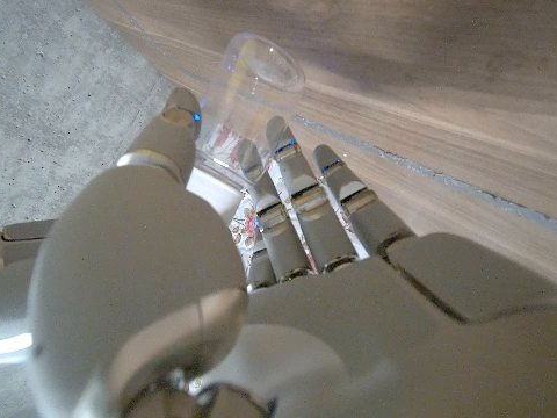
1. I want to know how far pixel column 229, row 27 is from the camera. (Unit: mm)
232 millimetres
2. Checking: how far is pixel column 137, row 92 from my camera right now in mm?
642 millimetres
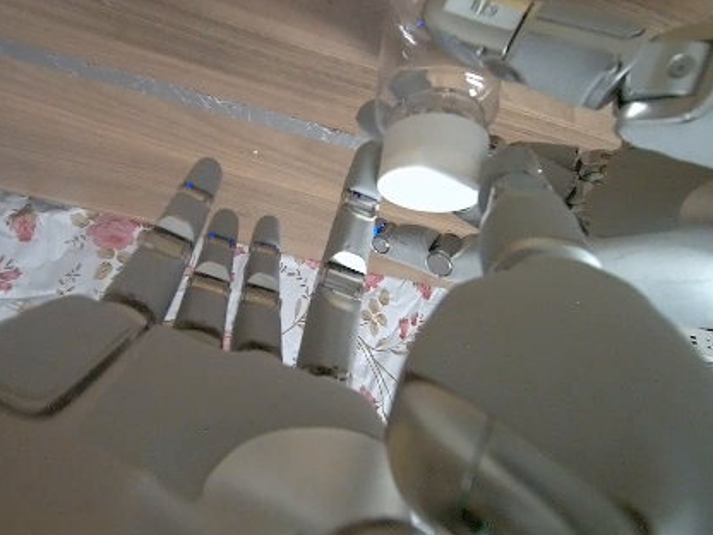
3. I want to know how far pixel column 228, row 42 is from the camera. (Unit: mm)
243 millimetres
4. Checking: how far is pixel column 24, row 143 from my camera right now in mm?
337 millimetres
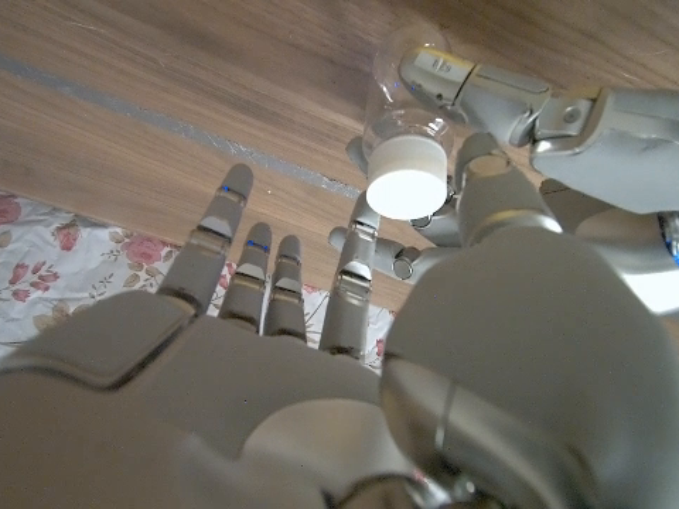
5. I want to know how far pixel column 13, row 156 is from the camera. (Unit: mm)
364 millimetres
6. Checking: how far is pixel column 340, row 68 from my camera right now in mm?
238 millimetres
